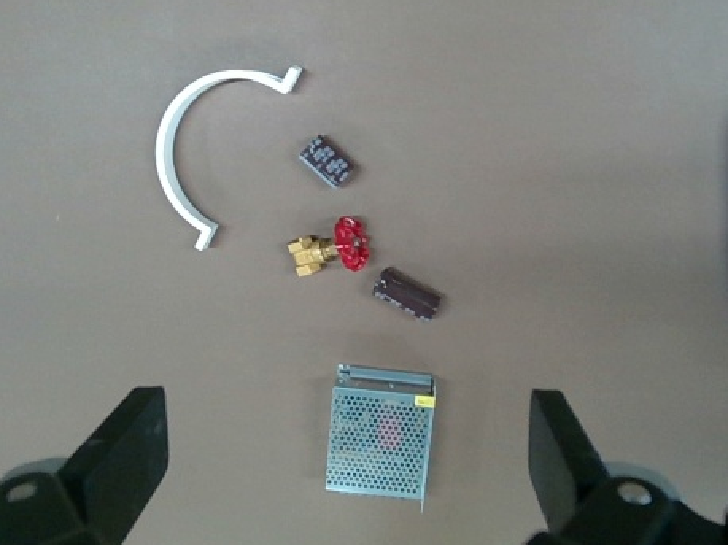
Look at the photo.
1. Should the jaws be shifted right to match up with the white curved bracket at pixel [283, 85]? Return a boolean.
false
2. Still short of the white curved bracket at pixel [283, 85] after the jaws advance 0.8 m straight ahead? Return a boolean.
false
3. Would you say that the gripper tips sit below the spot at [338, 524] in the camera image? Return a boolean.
false
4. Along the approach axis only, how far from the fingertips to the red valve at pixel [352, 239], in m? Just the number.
0.405
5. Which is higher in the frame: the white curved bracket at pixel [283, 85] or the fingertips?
the white curved bracket at pixel [283, 85]
